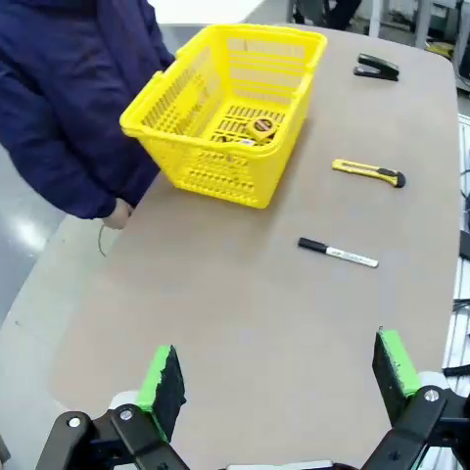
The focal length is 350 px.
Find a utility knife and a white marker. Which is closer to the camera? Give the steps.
Utility knife: at (368, 173), depth ~ 65.0 cm
White marker: at (337, 253), depth ~ 57.4 cm
Compare the depths: 57.4 < 65.0
Closer to the camera: white marker
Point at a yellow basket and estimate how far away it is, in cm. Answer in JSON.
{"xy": [225, 166], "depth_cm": 52.4}
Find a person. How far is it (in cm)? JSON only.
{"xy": [59, 88], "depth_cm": 56.9}
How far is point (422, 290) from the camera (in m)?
0.53
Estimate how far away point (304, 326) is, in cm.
52.2
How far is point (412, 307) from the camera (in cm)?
51.9
